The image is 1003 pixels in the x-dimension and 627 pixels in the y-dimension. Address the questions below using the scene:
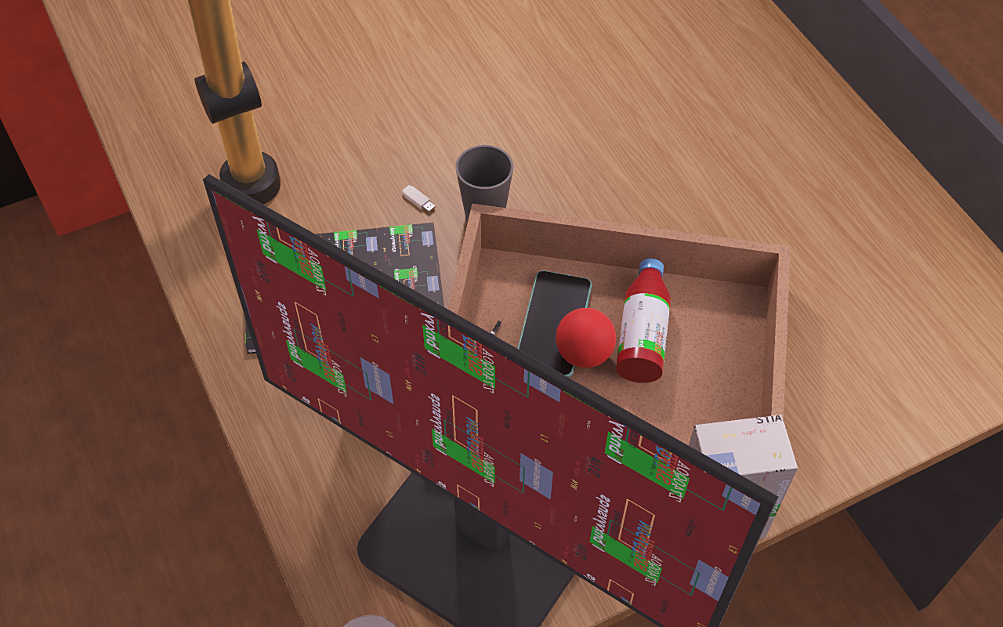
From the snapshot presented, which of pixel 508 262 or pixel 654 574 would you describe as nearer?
pixel 654 574

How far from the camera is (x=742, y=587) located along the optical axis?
85.31 inches

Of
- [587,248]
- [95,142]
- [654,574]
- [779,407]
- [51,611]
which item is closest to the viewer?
[654,574]

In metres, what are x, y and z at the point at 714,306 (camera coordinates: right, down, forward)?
(0.269, -0.008, 1.518)

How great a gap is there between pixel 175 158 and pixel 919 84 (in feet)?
3.326

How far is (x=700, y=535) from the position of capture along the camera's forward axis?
3.208ft

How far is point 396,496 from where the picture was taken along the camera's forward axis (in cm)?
136.1

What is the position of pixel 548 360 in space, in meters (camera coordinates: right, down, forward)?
(0.057, 0.058, 1.462)

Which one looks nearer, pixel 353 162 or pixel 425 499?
pixel 425 499

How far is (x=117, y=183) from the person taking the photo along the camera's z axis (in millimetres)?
2557

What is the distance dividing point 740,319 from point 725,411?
0.446ft

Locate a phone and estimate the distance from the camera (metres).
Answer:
[548,315], 1.499 metres

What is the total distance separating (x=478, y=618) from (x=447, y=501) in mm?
142

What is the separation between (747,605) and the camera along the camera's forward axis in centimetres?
214.8

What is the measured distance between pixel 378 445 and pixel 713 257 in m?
0.508

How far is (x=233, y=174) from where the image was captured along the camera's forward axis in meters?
1.580

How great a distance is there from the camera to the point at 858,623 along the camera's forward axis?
2131mm

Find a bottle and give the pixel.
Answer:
(644, 325)

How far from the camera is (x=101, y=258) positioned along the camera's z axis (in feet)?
8.435
